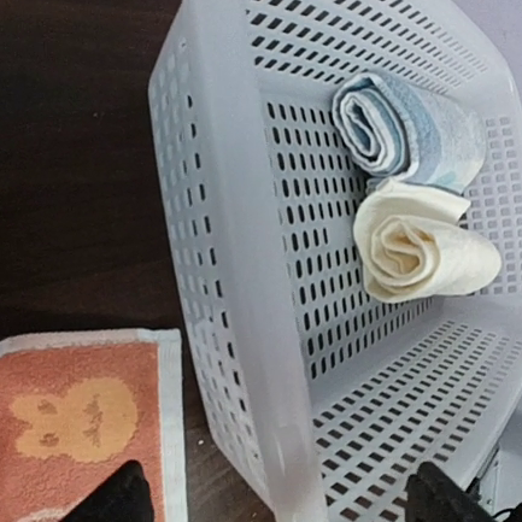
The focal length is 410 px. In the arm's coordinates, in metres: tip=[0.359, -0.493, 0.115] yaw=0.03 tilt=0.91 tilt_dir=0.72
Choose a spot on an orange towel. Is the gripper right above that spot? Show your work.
Orange towel: pixel (72, 433)
Where the gripper would land: (121, 412)
Offset right in the image ≈ -0.023 m
Offset up in the image ≈ -0.007 m
Image right, in the arm's axes = (cos(yaw), sin(yaw)) = (cos(0.03), sin(0.03)) = (1.000, 0.030)
Image up, in the arm's axes = (-sin(yaw), cos(yaw)) = (-0.030, 1.000)
Move = offset right × image right + offset up × image up = -0.023 × (1.000, 0.030) + (-0.007) × (-0.030, 1.000) = (-0.023, -0.008) m
Target = tip + move = (0.359, -0.493) + (-0.023, -0.008) = (0.336, -0.501) m
Distance to move = √((-0.023)² + (-0.008)²) = 0.024 m
Lined up (within 0.02 m)? 0.024 ≥ 0.02, so no
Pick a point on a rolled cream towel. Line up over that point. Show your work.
Rolled cream towel: pixel (422, 254)
Where the gripper would land: (121, 412)
Offset right in the image ≈ 0.157 m
Offset up in the image ≈ 0.081 m
Image right, in the arm's axes = (cos(yaw), sin(yaw)) = (cos(0.03), sin(0.03)) = (1.000, 0.030)
Image up, in the arm's axes = (-sin(yaw), cos(yaw)) = (-0.030, 1.000)
Move = offset right × image right + offset up × image up = 0.157 × (1.000, 0.030) + 0.081 × (-0.030, 1.000) = (0.155, 0.086) m
Target = tip + move = (0.359, -0.493) + (0.155, 0.086) = (0.514, -0.407) m
Distance to move = √(0.155² + 0.086²) = 0.177 m
Lined up already (within 0.02 m)? 0.177 ≥ 0.02, so no
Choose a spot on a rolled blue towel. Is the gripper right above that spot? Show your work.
Rolled blue towel: pixel (410, 125)
Where the gripper would land: (121, 412)
Offset right in the image ≈ 0.135 m
Offset up in the image ≈ 0.156 m
Image right, in the arm's axes = (cos(yaw), sin(yaw)) = (cos(0.03), sin(0.03)) = (1.000, 0.030)
Image up, in the arm's axes = (-sin(yaw), cos(yaw)) = (-0.030, 1.000)
Move = offset right × image right + offset up × image up = 0.135 × (1.000, 0.030) + 0.156 × (-0.030, 1.000) = (0.130, 0.160) m
Target = tip + move = (0.359, -0.493) + (0.130, 0.160) = (0.489, -0.333) m
Distance to move = √(0.130² + 0.160²) = 0.206 m
Lined up (within 0.02 m)? 0.206 ≥ 0.02, so no
